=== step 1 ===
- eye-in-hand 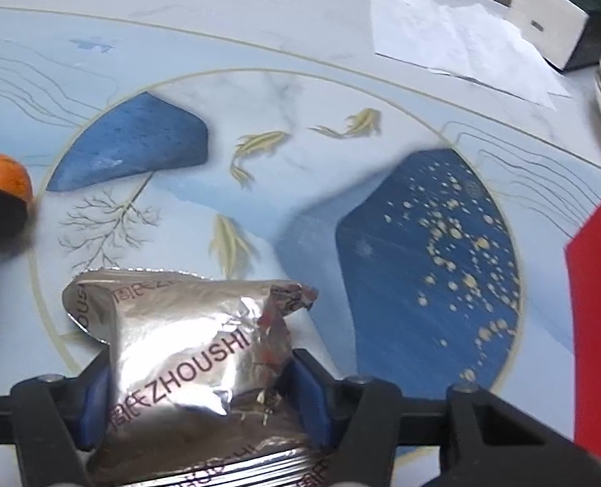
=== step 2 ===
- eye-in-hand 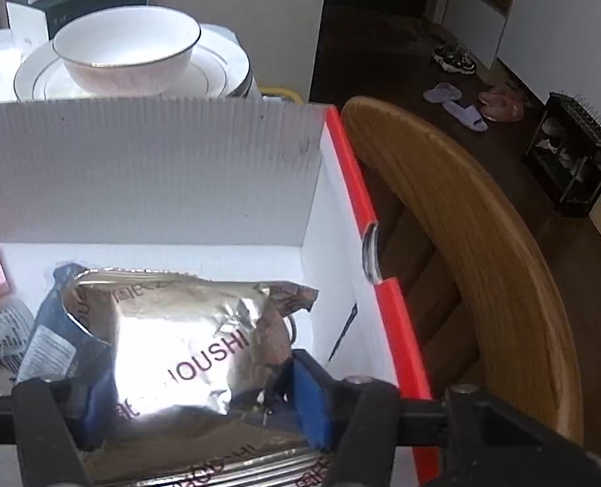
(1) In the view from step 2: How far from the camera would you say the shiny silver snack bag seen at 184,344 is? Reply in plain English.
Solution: In camera coordinates, the shiny silver snack bag seen at 184,344 has a depth of 4.8 inches.
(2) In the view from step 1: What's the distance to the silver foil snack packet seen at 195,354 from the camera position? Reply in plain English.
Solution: The z-distance from the camera to the silver foil snack packet seen at 195,354 is 4.7 inches.
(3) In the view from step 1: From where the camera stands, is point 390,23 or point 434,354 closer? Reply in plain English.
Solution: Between point 390,23 and point 434,354, the one closer to the camera is point 434,354.
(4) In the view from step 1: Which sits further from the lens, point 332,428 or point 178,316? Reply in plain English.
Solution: For point 178,316 versus point 332,428, the deeper object is point 178,316.
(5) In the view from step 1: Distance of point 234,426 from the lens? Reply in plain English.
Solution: The camera sees point 234,426 at a depth of 4.5 inches.
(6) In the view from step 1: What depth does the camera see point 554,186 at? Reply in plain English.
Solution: The depth at point 554,186 is 11.8 inches.
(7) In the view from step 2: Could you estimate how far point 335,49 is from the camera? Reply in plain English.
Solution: Point 335,49 is at a depth of 92.1 inches.
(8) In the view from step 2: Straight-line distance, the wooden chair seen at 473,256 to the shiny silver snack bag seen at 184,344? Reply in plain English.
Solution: The direct distance between the wooden chair seen at 473,256 and the shiny silver snack bag seen at 184,344 works out to 11.7 inches.
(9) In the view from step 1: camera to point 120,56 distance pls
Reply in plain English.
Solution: From the lens, point 120,56 is about 11.7 inches away.
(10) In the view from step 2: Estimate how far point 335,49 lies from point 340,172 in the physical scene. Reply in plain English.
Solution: A string stretched from point 340,172 to point 335,49 would measure 91.5 inches.
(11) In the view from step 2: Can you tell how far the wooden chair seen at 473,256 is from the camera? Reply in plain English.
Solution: Measured from the camera, the wooden chair seen at 473,256 is 14.4 inches away.
